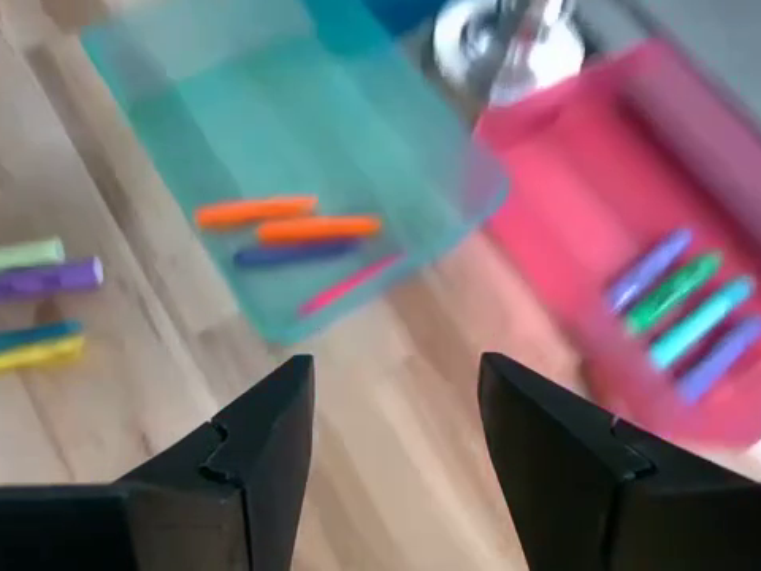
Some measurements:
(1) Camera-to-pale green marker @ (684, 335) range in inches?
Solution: 13.9 inches.
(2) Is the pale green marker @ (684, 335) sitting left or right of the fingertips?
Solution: Right.
